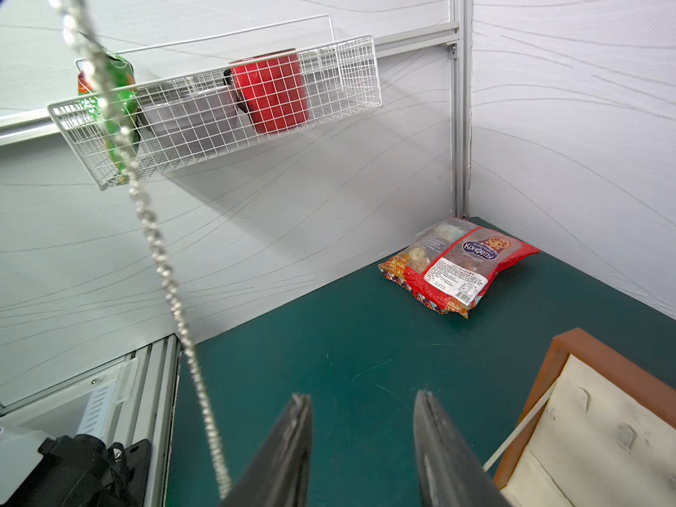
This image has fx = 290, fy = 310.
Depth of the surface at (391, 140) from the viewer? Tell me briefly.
Close to 24.6 in.
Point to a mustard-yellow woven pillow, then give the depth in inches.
I don't see the mustard-yellow woven pillow anywhere in the frame.
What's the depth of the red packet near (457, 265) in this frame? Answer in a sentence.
The red packet near (457, 265) sits about 21.0 in away.
